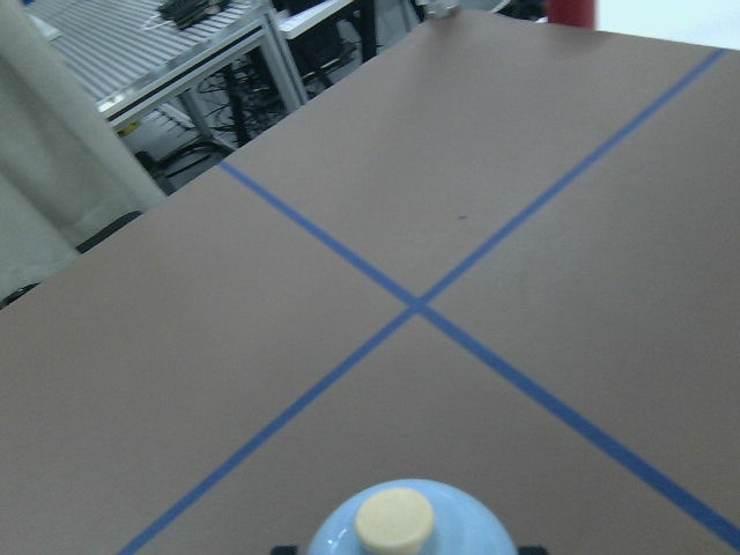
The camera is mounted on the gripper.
Query: From this vantage point, how far off is pixel (103, 420)?
Result: 45.6 cm.
Query: From this vantage point, how far off is pixel (111, 30)?
Result: 143.6 cm.
Query: From this vantage point, how far off is pixel (689, 90)?
Result: 49.7 cm.
